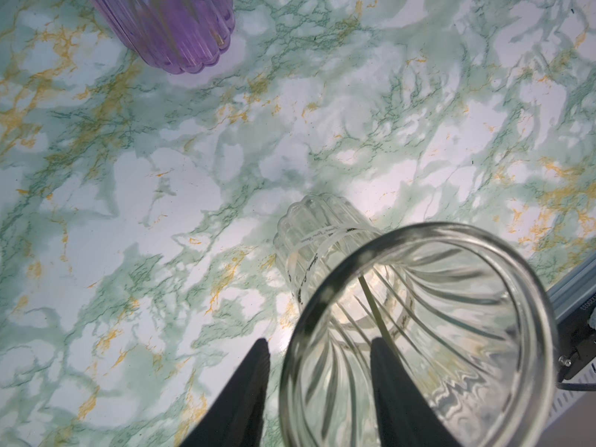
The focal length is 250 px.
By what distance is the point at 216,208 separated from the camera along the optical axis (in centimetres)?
27.5

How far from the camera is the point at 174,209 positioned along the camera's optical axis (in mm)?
270

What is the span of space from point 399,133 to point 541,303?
0.237 meters

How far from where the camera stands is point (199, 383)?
0.297 metres

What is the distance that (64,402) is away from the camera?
0.283 m

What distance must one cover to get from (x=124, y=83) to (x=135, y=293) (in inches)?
7.79

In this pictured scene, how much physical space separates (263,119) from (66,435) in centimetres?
36.8

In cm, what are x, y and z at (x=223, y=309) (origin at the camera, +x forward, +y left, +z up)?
(29.0, 8.1, -8.8)

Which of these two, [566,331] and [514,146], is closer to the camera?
[514,146]

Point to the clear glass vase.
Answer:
(425,328)

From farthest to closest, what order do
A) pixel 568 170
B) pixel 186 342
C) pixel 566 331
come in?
pixel 566 331 → pixel 568 170 → pixel 186 342

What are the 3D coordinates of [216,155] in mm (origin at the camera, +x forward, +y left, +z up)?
(268, 85, 68)

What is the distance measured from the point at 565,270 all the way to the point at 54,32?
668mm

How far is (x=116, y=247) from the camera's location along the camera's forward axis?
0.269m

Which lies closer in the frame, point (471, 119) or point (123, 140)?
point (123, 140)

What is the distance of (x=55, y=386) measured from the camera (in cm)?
28.0

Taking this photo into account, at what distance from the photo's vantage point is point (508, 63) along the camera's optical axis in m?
0.292

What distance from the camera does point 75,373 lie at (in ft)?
0.919
